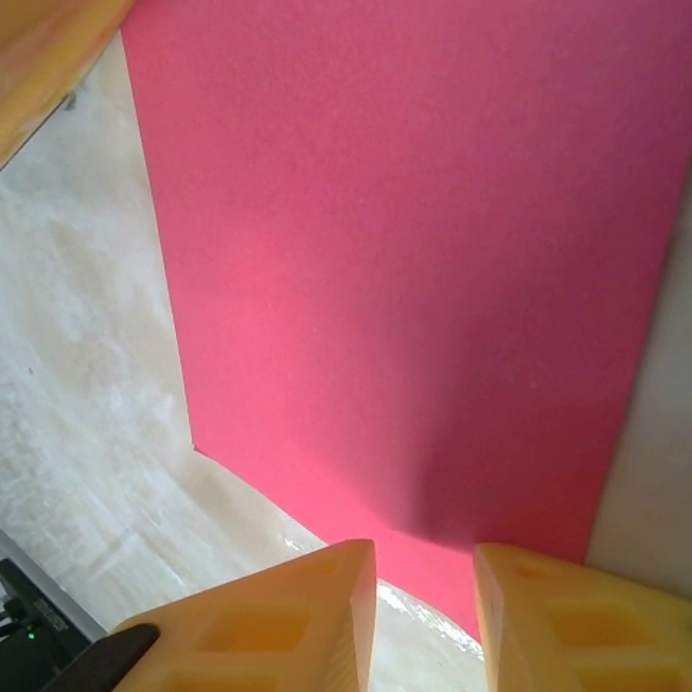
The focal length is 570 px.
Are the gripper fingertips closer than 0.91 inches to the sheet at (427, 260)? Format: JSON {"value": false}
